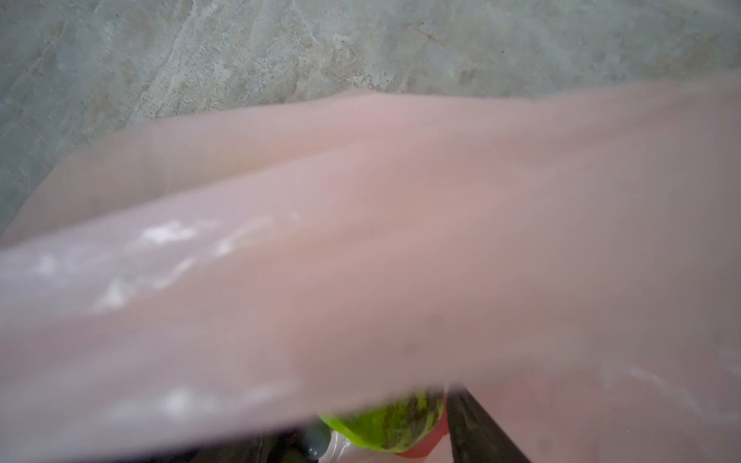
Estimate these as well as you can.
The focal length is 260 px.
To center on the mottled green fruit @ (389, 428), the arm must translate right.
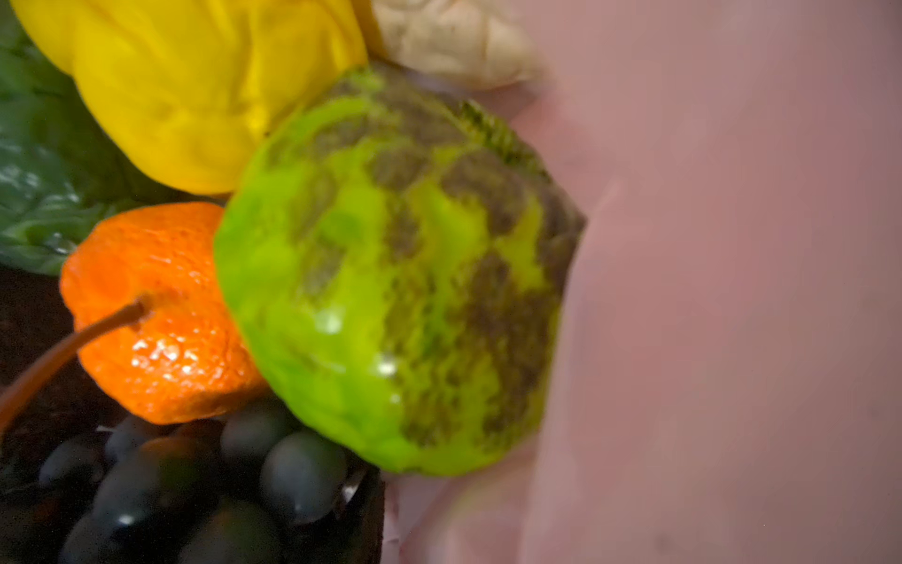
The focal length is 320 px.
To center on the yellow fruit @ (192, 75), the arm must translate left.
